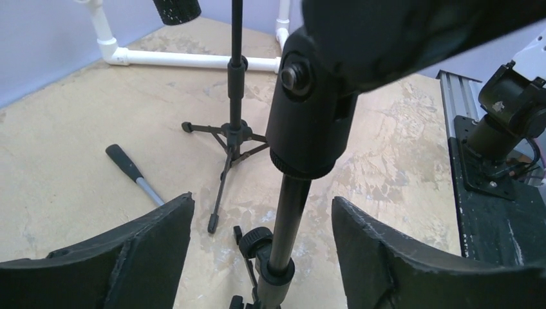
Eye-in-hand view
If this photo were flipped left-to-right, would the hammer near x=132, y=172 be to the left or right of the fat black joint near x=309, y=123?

right

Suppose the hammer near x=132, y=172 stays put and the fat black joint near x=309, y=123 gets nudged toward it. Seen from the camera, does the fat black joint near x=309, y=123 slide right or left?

left

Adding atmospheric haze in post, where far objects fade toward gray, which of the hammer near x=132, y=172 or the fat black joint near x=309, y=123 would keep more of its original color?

the fat black joint

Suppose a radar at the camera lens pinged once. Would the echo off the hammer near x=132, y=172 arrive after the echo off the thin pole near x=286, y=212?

yes

